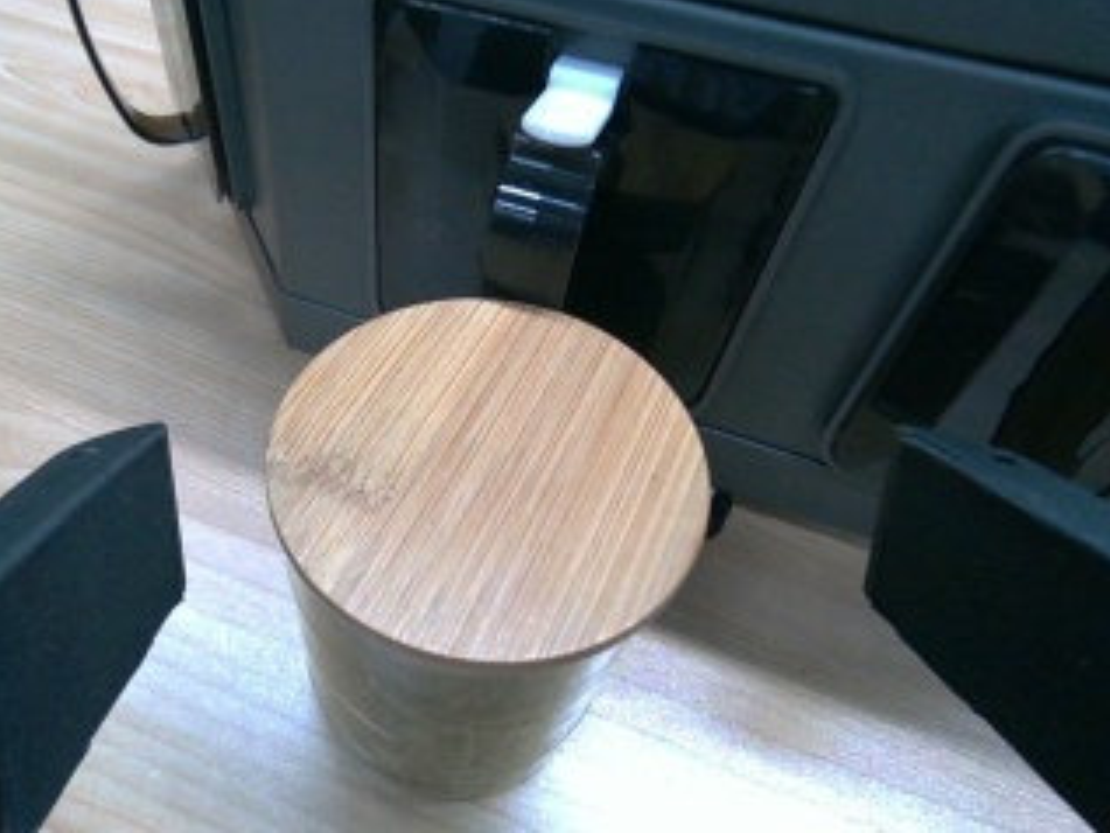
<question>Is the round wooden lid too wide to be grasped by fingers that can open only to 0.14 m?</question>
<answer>no</answer>
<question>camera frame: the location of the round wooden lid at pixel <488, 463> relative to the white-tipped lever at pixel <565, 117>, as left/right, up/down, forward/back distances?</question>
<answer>0.013 m left, 0.056 m down and 0.009 m back</answer>
